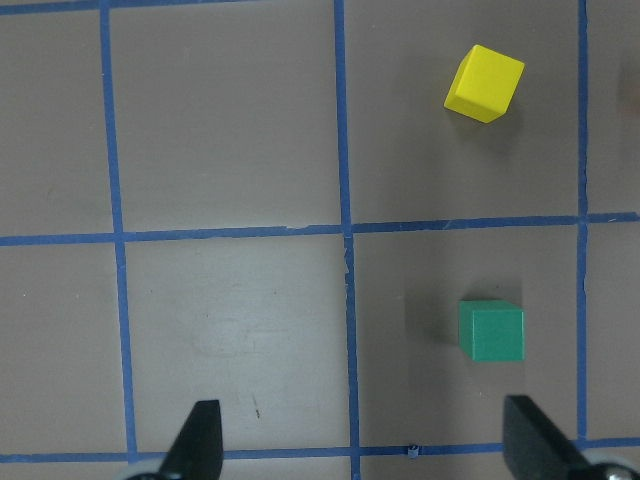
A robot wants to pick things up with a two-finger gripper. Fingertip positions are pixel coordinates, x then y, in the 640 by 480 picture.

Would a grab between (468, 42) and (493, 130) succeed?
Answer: Yes

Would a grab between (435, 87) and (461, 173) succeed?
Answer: No

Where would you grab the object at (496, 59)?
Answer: [[445, 74], [516, 100]]

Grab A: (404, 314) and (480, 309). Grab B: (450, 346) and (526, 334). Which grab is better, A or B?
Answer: B

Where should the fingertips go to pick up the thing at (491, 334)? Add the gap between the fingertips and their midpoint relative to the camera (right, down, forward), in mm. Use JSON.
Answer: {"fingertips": [[448, 347], [525, 305]], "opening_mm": 87, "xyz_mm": [164, 85, 463]}

